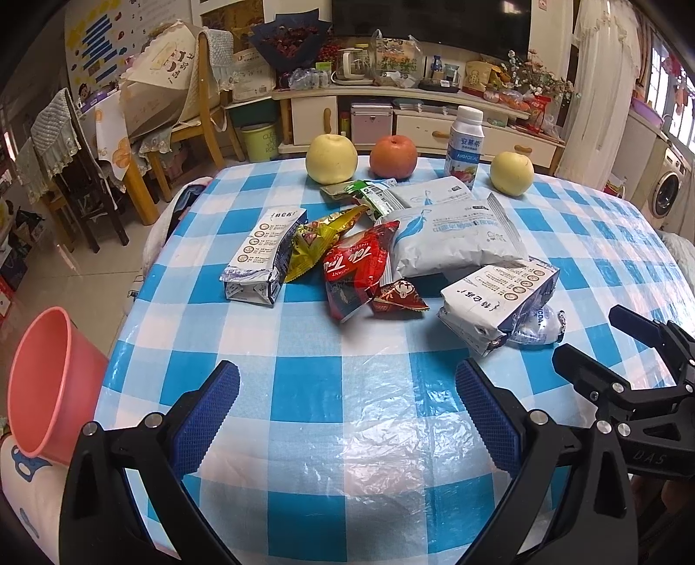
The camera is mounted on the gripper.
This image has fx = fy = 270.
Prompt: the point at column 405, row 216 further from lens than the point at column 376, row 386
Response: Yes

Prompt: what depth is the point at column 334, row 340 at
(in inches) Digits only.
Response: 8.8

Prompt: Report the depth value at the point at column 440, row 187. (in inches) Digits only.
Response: 12.6

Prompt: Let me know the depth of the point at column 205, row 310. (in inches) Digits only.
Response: 9.6

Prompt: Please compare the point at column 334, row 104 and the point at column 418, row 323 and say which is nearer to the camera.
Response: point at column 418, row 323

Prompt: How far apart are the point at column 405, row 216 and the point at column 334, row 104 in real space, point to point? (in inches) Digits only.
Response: 48.5

